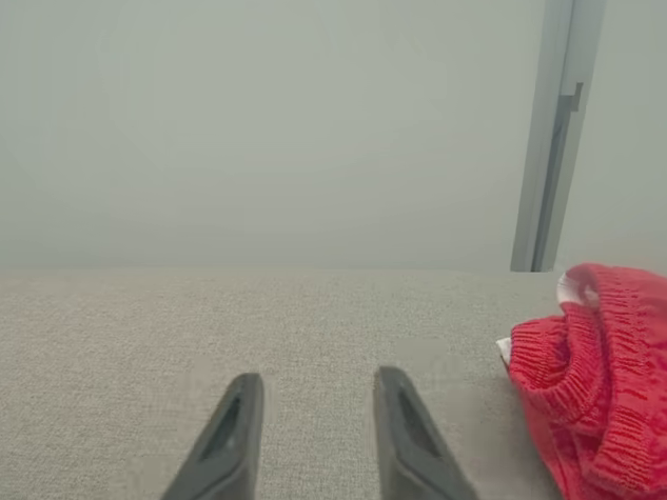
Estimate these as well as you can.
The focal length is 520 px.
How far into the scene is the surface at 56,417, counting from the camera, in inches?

11.5 in

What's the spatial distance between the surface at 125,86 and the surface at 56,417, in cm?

62.0 cm

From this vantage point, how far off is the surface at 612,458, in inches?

7.6 in

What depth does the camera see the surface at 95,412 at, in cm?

29.5 cm

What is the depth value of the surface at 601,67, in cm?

73.4 cm

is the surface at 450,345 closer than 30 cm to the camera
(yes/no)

No

